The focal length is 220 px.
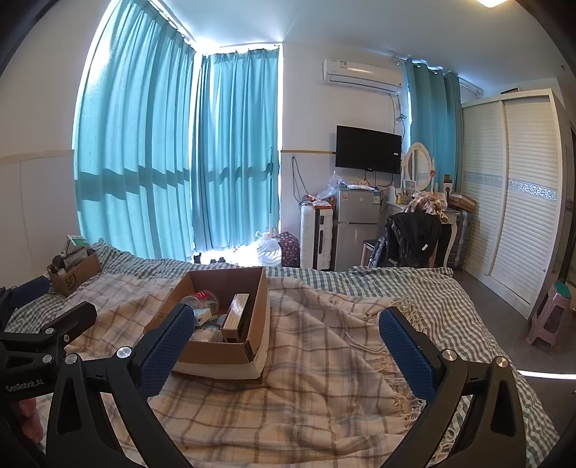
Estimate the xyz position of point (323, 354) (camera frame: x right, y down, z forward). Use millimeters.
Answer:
(62, 197, 349)

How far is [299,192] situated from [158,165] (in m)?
1.385

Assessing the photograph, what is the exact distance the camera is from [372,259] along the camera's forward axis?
131.3cm

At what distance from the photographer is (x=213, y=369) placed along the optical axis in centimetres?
27.5

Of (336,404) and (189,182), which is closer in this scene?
(336,404)

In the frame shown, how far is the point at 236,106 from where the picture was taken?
2.028 metres

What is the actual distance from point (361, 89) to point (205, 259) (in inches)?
96.78

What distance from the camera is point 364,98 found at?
1895 mm

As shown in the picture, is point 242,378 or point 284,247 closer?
point 242,378

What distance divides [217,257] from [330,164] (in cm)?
152.1

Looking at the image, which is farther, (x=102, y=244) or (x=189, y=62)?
(x=189, y=62)

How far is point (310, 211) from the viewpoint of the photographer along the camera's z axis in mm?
1892

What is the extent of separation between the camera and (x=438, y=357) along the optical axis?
6.2cm

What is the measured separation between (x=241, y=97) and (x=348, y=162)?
4.436 feet

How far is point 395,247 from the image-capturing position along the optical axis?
4.206 ft

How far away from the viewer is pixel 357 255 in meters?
2.030

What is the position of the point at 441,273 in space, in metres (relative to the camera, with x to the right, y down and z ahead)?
(0.555, 0.117, 0.657)

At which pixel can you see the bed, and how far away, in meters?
[324,378], 0.310 meters
